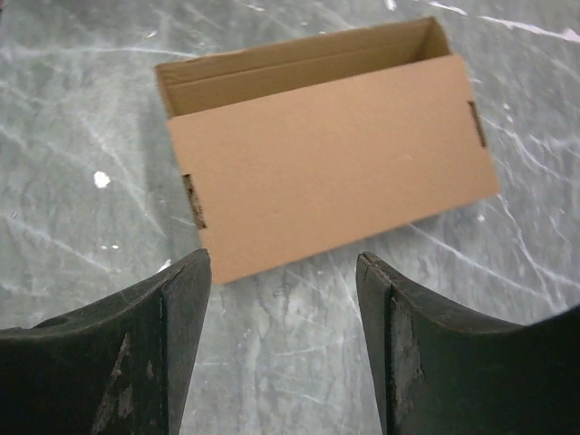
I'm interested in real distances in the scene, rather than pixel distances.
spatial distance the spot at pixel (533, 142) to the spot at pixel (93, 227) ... 0.33 meters
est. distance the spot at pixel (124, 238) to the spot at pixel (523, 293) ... 0.30 meters
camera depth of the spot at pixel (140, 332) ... 0.08 meters
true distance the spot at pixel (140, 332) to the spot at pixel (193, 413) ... 0.18 meters
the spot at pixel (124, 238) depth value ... 0.23 meters
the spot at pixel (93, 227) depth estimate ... 0.22 meters
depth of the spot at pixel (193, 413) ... 0.23 meters
